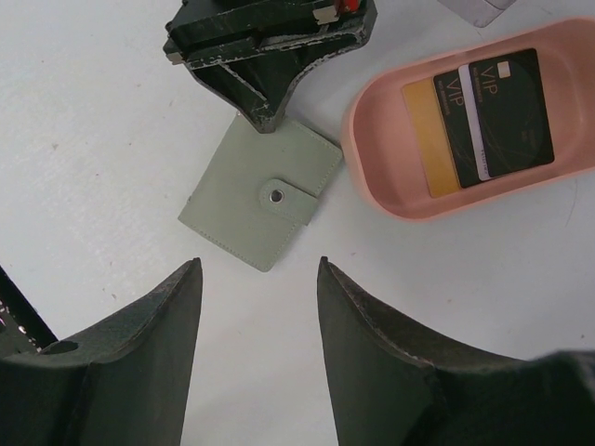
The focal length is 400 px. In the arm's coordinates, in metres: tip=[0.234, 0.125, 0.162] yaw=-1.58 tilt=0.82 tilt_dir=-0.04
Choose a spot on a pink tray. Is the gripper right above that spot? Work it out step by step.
Pink tray: pixel (583, 55)
Spot straight below the gripper: (252, 233)
Offset right in the picture: about 0.230 m
Offset up in the picture: about 0.125 m
Picture right, in the arm's axes = (cos(yaw), sin(yaw)) = (cos(-1.58), sin(-1.58)) = (-0.009, -1.000)
Picture up, in the arm's axes = (-sin(yaw), cos(yaw)) = (1.000, -0.009)
Move = offset right * picture right + offset up * picture up = 0.230 * (-0.009, -1.000) + 0.125 * (1.000, -0.009) = (0.123, -0.231) m
Goal = tip + move = (0.234, 0.125) + (0.123, -0.231) = (0.357, -0.106) m
Length of the move = sqrt(0.123^2 + (-0.231)^2) = 0.262 m
Lined up (within 0.02 m)? 0.262 >= 0.02, so no
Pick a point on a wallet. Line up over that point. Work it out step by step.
Wallet: pixel (252, 203)
Spot straight below the gripper: (252, 233)
Offset right in the picture: about 0.000 m
Offset up in the picture: about 0.021 m
Picture right, in the arm's axes = (cos(yaw), sin(yaw)) = (cos(-1.58), sin(-1.58)) = (-0.009, -1.000)
Picture up, in the arm's axes = (-sin(yaw), cos(yaw)) = (1.000, -0.009)
Move = offset right * picture right + offset up * picture up = 0.000 * (-0.009, -1.000) + 0.021 * (1.000, -0.009) = (0.021, 0.000) m
Goal = tip + move = (0.234, 0.125) + (0.021, 0.000) = (0.255, 0.125) m
Length of the move = sqrt(0.021^2 + 0.000^2) = 0.021 m
Lined up already (within 0.02 m)? 0.021 >= 0.02, so no
